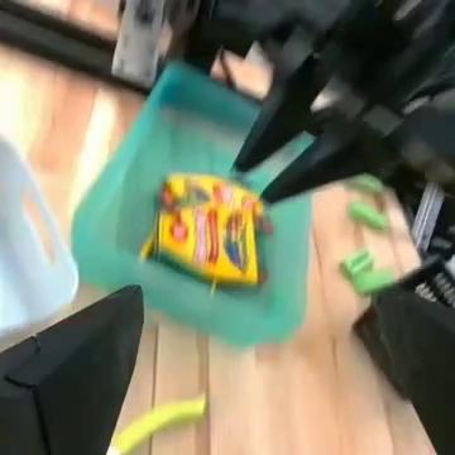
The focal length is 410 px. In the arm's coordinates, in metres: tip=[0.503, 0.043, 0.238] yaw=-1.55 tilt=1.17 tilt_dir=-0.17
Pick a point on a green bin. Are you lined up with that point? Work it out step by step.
Green bin: at (115, 207)
Where the gripper would land if lowered vertically: below the image
Offset right in the image: about -0.037 m
Offset up in the image: about 0.210 m
Image right, in the arm's axes = (cos(yaw), sin(yaw)) = (cos(-1.55), sin(-1.55)) = (0.021, -1.000)
Image up, in the arm's axes = (-sin(yaw), cos(yaw)) = (1.000, 0.021)
Move = offset right * image right + offset up * image up = -0.037 * (0.021, -1.000) + 0.210 * (1.000, 0.021) = (0.209, 0.041) m
Goal = tip + move = (0.503, 0.043) + (0.209, 0.041) = (0.712, 0.084) m
Distance to move = sqrt(0.209^2 + 0.041^2) = 0.213 m
Lined up (within 0.02 m)? 0.213 >= 0.02, so no
